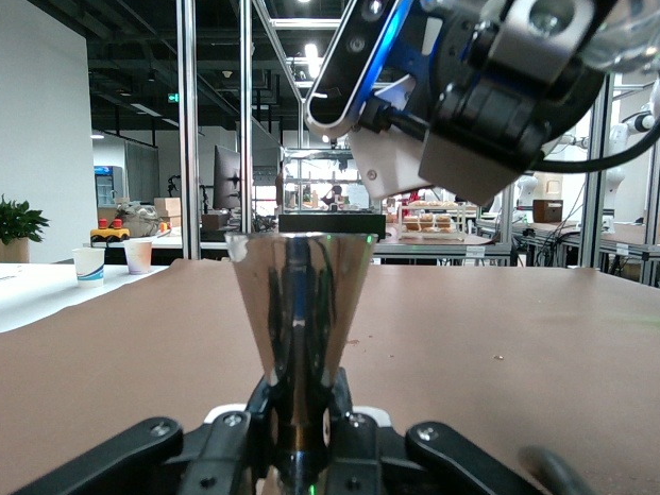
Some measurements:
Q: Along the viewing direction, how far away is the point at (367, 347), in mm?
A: I'd say 538 mm.
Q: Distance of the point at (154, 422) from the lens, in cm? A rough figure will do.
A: It's roughly 11 cm from the lens.
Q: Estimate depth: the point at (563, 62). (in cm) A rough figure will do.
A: It's about 13 cm away.
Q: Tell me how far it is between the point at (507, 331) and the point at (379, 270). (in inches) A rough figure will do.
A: I'd say 20 in.
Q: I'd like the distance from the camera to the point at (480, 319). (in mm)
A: Looks like 671 mm.
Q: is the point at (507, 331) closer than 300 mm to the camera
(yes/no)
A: No.
